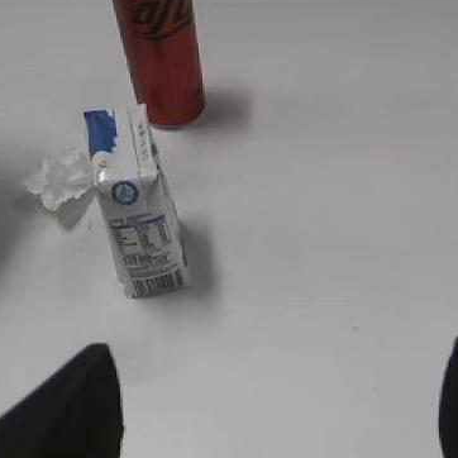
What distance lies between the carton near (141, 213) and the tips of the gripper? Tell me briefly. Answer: About 23.4 cm.
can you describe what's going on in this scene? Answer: a white and blue drink carton stands on a pale surface, with a red can behind it and a crumpled piece of white wrapper or tissue off to the left. dark shapes that look like the gripper's fingers poke in at the lower left and right edges. the rest of the surface is mostly clear.
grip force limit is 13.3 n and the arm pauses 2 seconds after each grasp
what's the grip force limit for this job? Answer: 13.3 n
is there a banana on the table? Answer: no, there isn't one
